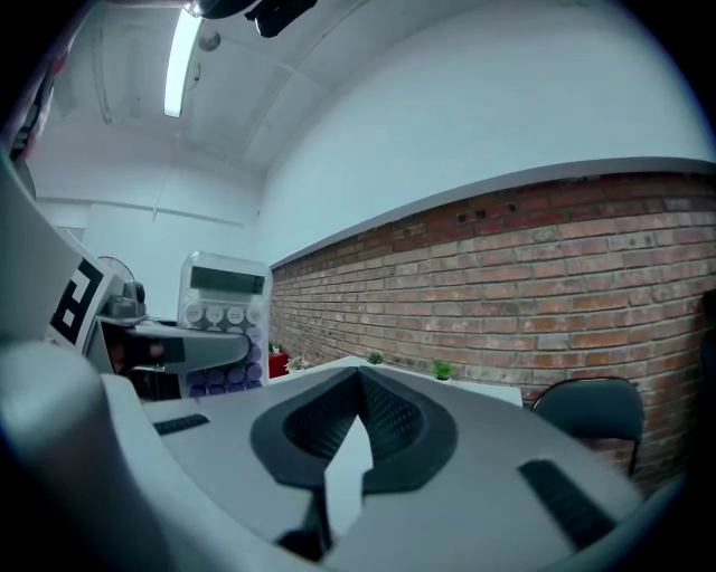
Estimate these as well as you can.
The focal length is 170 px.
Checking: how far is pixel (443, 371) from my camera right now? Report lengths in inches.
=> 19.1
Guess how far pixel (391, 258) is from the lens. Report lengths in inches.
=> 30.9
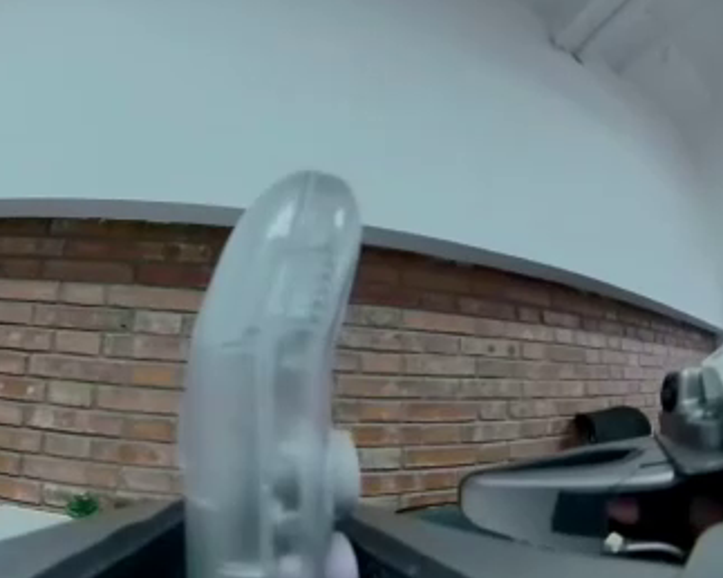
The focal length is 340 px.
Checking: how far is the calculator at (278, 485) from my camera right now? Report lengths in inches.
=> 2.6
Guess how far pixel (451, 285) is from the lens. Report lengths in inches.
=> 38.7
